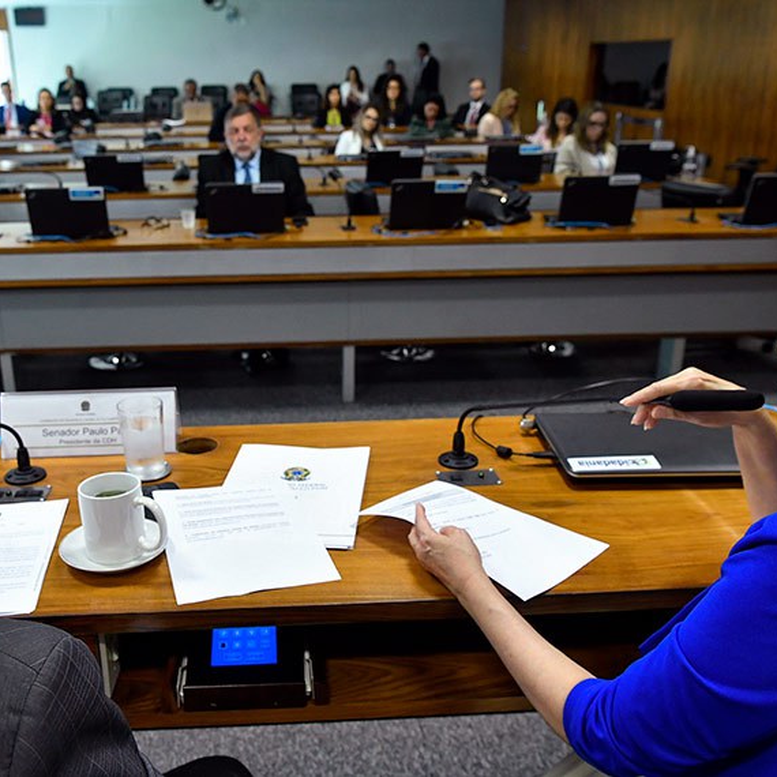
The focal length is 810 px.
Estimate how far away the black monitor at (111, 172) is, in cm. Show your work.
Endpoints: (84, 171), (144, 175)
Real size ~ 35.4 cm
Size in the image = sqrt((144 - 84)**2 + (175 - 171)**2) = 60 px
Distance from the camera = focal length * real size / size in the image = 810 * 35.4 / 60 = 477.9 cm
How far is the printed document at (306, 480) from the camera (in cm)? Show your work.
Endpoints: (223, 485), (365, 485)
Real size ~ 22.6 cm
Size in the image = 365 - 223 = 142 px
Distance from the camera = focal length * real size / size in the image = 810 * 22.6 / 142 = 128.9 cm
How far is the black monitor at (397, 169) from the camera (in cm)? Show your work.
Endpoints: (365, 168), (423, 168)
Real size ~ 33.0 cm
Size in the image = 423 - 365 = 58 px
Distance from the camera = focal length * real size / size in the image = 810 * 33.0 / 58 = 460.9 cm
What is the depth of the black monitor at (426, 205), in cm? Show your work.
Endpoints: (389, 205), (466, 205)
Real size ~ 32.3 cm
Size in the image = 466 - 389 = 77 px
Distance from the camera = focal length * real size / size in the image = 810 * 32.3 / 77 = 339.8 cm
